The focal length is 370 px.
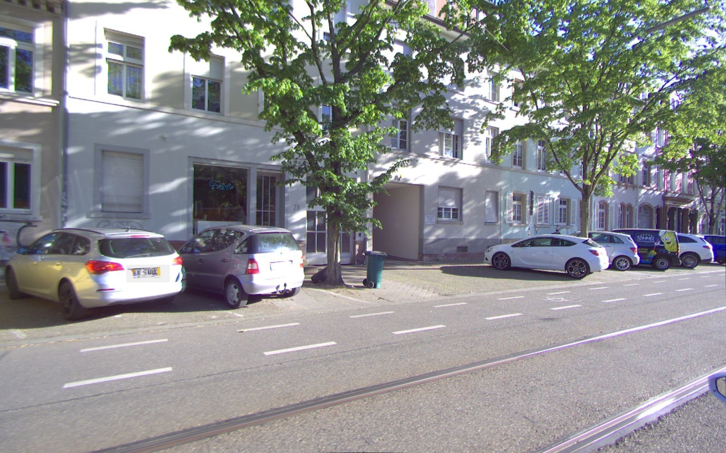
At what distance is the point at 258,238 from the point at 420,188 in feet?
35.8

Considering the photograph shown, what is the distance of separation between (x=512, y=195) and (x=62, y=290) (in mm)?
21202

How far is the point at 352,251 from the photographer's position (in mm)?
15462

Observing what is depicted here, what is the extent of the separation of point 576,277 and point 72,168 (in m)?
15.9

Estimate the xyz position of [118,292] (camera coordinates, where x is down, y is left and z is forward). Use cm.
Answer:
(100, 404, 609)

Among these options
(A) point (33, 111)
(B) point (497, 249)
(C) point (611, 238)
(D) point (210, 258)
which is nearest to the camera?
(D) point (210, 258)

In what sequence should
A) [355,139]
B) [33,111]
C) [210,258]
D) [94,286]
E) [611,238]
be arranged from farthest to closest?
[611,238]
[33,111]
[355,139]
[210,258]
[94,286]

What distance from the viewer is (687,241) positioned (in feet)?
61.2

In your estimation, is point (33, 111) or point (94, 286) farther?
point (33, 111)

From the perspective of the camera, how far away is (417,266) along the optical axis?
14.0 metres

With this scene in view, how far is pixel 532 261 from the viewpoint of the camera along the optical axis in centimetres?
1412

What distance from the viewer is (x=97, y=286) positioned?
5987 mm

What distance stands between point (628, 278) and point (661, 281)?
963 mm

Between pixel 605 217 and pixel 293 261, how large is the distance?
2513cm

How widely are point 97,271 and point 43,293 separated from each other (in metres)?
2.81

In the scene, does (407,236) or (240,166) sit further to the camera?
(407,236)

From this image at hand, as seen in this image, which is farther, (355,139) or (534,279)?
(534,279)

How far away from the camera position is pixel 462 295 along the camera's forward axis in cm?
868

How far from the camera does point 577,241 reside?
43.8 ft

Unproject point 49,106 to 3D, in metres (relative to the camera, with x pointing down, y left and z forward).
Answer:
(-3.29, 8.82, 10.38)

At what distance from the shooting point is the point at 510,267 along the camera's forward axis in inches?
564

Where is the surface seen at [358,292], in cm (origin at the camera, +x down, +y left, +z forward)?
(146, 17, 890)

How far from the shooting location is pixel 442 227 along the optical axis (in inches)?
707
